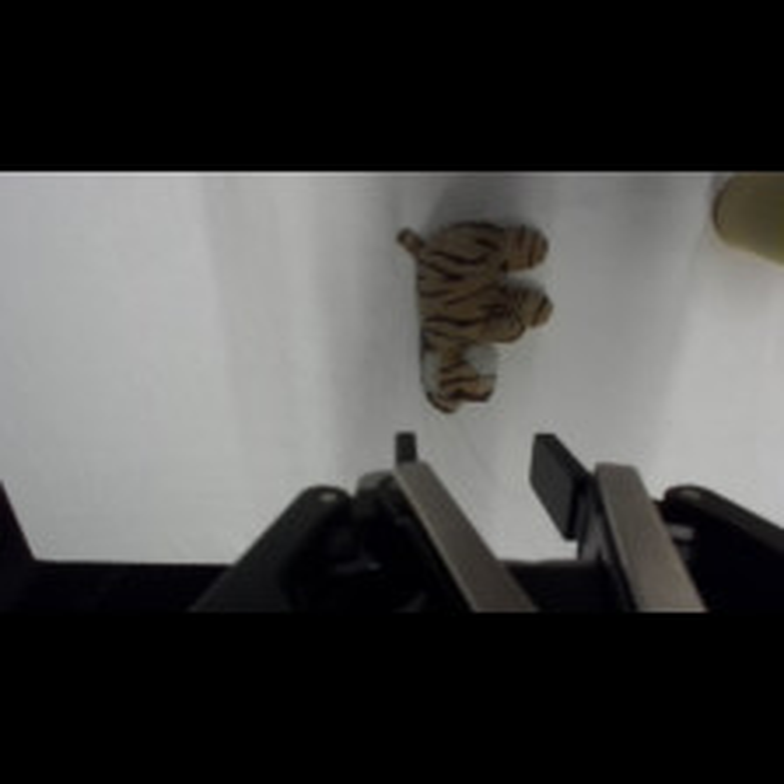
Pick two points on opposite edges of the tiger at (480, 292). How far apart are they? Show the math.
True size ~ 11.1 cm
Edges: (469, 222), (496, 384)
Apparent size = sqrt((496 - 469)**2 + (384 - 222)**2) = 164 px
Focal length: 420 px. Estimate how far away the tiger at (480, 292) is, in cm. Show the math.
Distance = focal length * true size / apparent size = 420 * 11.1 / 164 = 28.4 cm
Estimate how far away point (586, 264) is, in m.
0.31
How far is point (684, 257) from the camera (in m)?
0.31
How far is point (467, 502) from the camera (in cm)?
40.1
